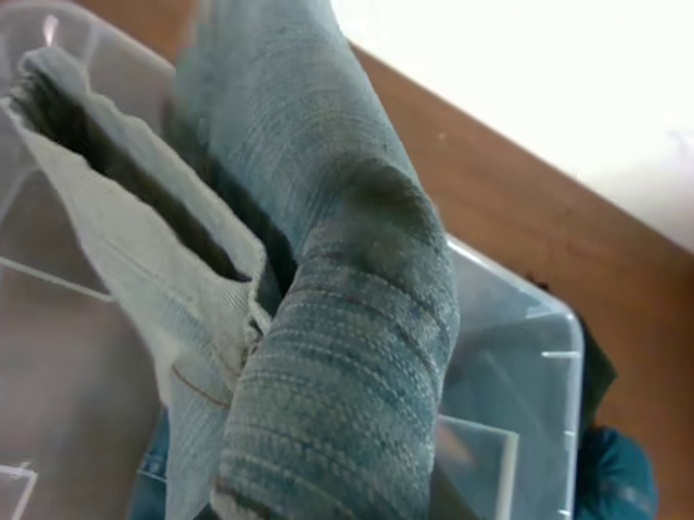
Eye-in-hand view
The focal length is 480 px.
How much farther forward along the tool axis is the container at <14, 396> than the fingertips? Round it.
13 centimetres

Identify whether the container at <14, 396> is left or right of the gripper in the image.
left

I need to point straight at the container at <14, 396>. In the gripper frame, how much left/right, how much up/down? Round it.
18 centimetres left; 11 centimetres down

